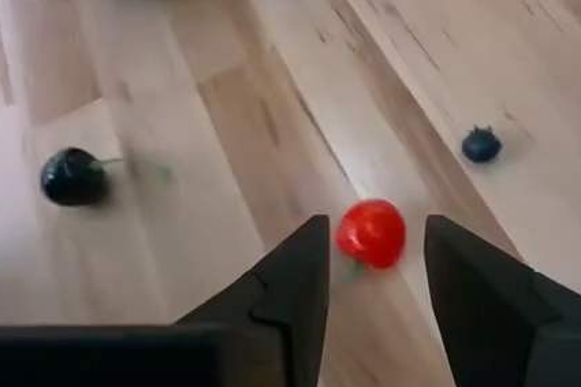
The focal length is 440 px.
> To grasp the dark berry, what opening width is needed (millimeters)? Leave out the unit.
14
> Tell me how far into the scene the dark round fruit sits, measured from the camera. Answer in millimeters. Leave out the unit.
186
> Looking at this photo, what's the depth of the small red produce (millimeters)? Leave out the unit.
162
